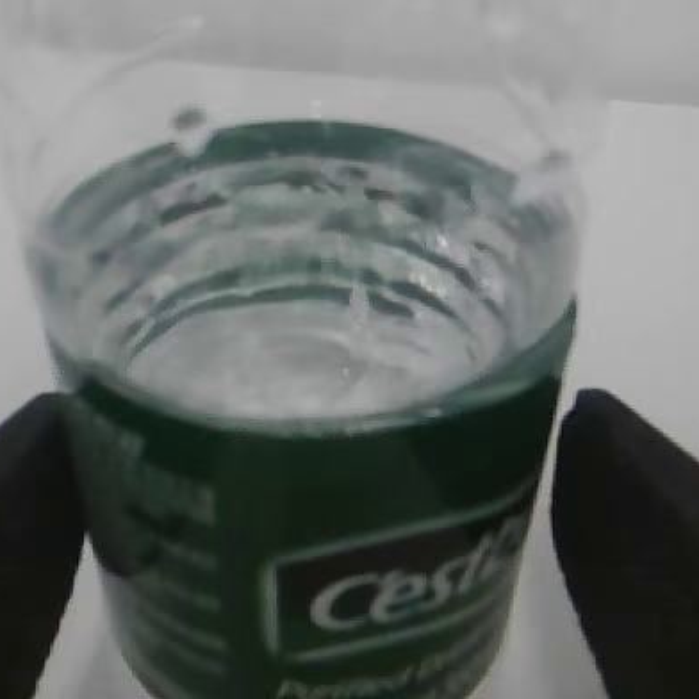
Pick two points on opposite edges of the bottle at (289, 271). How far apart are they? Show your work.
True span ≈ 14.5 cm
Edges: (31, 271), (575, 271)
Apparent span = 575 − 31 = 544 px
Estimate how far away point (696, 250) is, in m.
0.239
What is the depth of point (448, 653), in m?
0.102
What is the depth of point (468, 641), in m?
0.104
